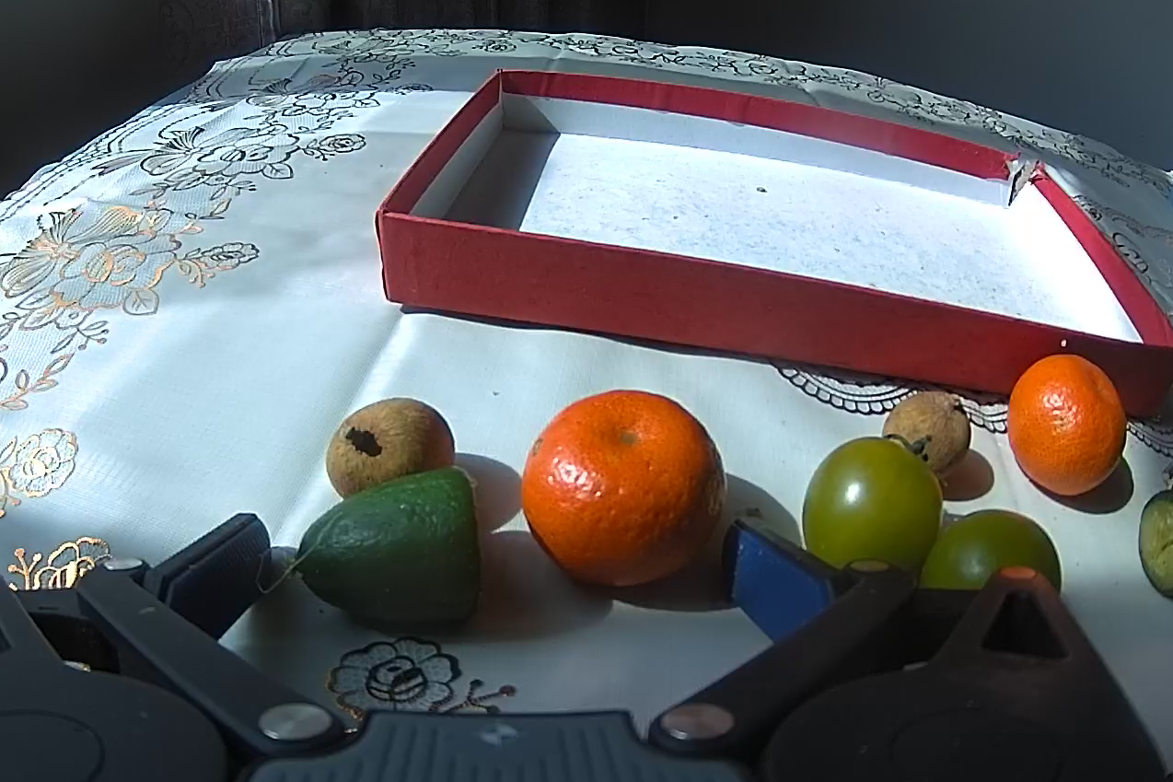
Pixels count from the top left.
Query: Suppose the robot picks up the green avocado-shaped fruit near x=395, y=554, then the small orange near x=625, y=480. Which way does its hand move between the picks, right or left?
Result: right
Query: If the green avocado-shaped fruit near x=395, y=554 were pushed to the right in the image, would it end up nearer the photo's centre?
Result: yes
